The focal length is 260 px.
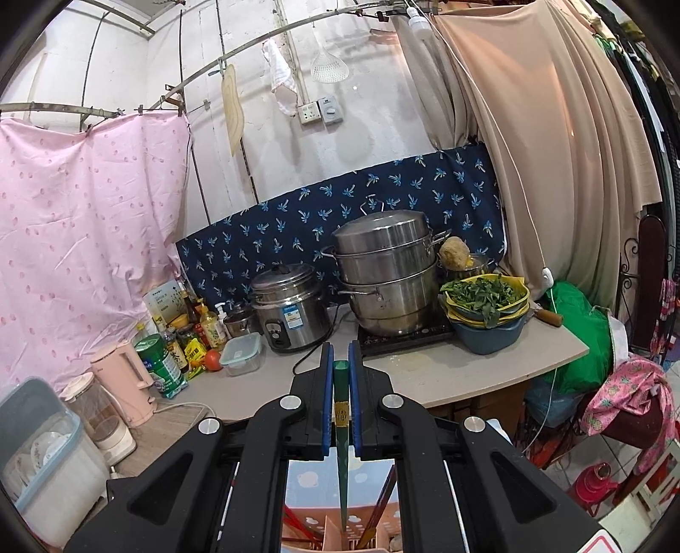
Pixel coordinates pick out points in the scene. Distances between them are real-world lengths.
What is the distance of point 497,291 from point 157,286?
132.0 cm

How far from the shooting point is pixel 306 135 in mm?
1007

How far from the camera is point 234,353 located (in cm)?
82.7

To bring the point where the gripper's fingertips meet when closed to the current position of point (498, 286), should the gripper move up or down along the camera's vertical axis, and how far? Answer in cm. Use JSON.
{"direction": "up", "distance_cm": 3.6}

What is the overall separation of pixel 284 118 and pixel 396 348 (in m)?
1.041

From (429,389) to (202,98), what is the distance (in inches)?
61.28

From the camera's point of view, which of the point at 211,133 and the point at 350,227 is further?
the point at 211,133

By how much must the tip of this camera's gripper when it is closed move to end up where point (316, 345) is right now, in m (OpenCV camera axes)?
(-0.087, 0.168, 0.758)

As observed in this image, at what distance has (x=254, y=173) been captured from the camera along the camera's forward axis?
1.076 meters

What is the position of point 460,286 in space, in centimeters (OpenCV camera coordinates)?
(29.5, 0.2, 60.8)

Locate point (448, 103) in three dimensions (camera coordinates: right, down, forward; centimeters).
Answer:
(41.3, -71.1, 78.3)

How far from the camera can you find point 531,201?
728mm

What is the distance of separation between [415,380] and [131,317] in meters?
1.056

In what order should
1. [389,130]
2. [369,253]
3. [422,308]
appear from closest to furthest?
[369,253], [422,308], [389,130]

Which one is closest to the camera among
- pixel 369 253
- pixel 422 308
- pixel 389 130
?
pixel 369 253

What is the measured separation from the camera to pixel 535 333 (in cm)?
59.0

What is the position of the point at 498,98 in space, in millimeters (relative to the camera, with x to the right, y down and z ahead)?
(549, -656, 625)

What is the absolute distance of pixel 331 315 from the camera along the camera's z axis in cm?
109.9

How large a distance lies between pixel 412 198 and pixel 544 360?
0.730 meters

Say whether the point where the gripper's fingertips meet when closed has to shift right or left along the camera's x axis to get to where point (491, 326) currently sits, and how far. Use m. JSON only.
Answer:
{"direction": "right", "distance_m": 0.337}

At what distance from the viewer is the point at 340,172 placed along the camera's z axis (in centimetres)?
104.9

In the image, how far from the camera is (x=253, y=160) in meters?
1.056

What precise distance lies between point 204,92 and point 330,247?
106.8 centimetres

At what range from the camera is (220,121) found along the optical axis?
0.998m

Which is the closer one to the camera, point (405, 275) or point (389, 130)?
point (405, 275)

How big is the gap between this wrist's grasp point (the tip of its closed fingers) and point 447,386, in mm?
517

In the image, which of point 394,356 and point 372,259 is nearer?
point 372,259
